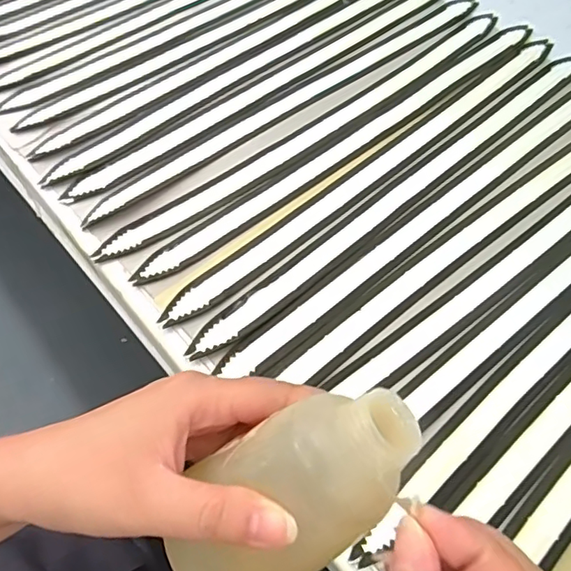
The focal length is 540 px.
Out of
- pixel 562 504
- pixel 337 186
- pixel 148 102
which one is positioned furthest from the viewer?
pixel 148 102

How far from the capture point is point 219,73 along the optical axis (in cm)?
63.8

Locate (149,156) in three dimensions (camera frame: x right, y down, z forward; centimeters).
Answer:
(-14.5, -13.8, 57.3)

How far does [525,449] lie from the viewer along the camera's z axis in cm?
40.7

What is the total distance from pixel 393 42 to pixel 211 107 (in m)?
0.241

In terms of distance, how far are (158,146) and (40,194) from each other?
0.425 feet

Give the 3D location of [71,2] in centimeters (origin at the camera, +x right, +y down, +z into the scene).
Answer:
(-28.5, -37.7, 71.6)

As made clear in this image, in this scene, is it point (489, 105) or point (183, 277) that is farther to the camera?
point (489, 105)

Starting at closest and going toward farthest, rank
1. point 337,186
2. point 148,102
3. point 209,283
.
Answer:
point 209,283
point 337,186
point 148,102

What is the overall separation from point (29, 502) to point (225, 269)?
30.4 centimetres

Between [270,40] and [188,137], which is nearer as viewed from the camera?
[188,137]

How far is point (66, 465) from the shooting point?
0.216m

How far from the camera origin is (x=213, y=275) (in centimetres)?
49.4

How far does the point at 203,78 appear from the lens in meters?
0.634

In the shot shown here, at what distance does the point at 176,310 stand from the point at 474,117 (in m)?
0.382

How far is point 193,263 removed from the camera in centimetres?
50.2

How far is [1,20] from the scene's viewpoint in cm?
68.8

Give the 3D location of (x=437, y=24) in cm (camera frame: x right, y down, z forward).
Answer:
(18.9, -32.6, 67.1)

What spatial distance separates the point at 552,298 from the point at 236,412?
35.7cm

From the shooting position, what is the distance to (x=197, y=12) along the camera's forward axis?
0.699 metres

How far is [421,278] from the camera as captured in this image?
491 mm

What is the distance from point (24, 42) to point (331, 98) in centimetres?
38.9

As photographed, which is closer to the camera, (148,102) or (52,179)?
(52,179)
